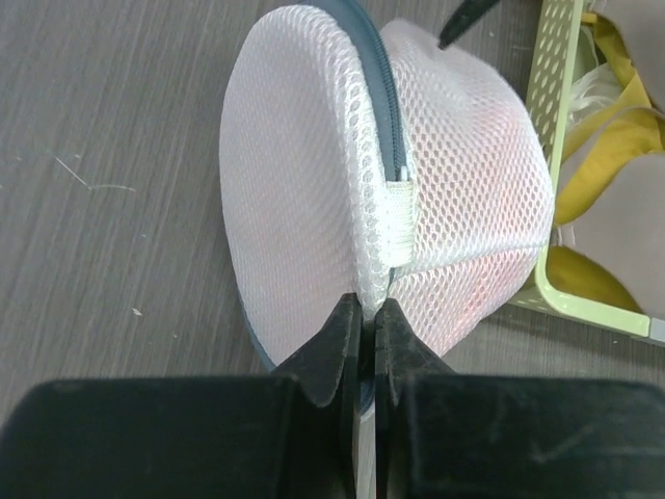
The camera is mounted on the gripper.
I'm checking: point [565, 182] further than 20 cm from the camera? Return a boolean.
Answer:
true
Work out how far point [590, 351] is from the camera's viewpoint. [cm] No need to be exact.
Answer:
29 cm
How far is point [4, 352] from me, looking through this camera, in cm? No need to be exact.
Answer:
28 cm
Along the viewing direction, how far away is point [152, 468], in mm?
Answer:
31 mm
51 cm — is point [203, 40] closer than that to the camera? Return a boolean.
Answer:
true
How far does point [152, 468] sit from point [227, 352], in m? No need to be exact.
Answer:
0.27 m
